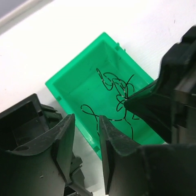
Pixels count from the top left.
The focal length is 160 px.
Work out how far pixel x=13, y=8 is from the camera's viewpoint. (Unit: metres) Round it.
0.38 m

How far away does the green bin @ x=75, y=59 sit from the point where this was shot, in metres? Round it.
0.24 m

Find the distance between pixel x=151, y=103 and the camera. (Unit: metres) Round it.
0.16 m

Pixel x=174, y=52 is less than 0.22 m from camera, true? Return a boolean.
true

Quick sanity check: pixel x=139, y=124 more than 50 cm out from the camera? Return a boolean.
false

